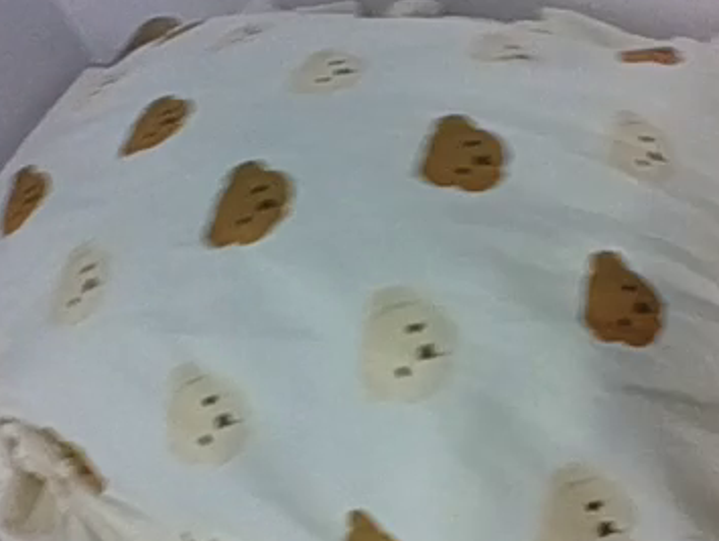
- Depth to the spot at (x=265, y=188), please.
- Close to 27.6 cm.
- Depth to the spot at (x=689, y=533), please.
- Close to 20.4 cm.
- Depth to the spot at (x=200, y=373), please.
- Close to 25.9 cm.
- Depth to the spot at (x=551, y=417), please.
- Close to 22.3 cm.
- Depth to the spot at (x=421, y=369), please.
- Close to 23.7 cm.
